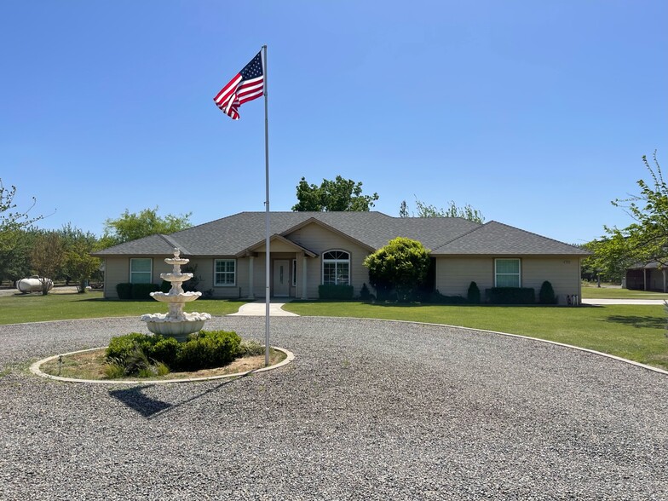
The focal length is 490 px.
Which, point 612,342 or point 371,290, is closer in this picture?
point 612,342

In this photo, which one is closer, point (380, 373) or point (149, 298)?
point (380, 373)

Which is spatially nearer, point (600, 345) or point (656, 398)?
point (656, 398)

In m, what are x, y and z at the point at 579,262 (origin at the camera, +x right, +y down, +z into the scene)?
(12.89, 0.65, 25.88)

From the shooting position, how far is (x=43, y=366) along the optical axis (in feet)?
28.7

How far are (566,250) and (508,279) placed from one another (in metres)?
3.27

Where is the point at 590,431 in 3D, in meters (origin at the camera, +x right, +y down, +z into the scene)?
(2.93, 2.07, 5.64)

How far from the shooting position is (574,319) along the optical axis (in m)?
18.2

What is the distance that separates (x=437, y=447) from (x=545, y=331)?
10.5 m

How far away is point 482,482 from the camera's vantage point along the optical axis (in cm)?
429

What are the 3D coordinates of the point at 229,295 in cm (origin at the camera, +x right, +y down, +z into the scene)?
(-599, 257, 2833)

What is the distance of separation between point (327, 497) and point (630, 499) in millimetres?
2450

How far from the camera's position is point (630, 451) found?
507cm

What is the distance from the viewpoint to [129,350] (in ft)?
28.9

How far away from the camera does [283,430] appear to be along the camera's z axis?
557cm

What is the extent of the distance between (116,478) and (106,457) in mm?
556

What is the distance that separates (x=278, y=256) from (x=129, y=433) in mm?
22282

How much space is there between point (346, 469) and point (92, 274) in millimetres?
42868

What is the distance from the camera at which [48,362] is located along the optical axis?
9.21m

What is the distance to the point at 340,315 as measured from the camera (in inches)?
726

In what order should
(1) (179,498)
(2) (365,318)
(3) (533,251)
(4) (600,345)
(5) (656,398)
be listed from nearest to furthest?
(1) (179,498), (5) (656,398), (4) (600,345), (2) (365,318), (3) (533,251)

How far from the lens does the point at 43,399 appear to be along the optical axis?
6.69 metres

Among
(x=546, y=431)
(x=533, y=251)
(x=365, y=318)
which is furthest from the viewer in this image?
(x=533, y=251)
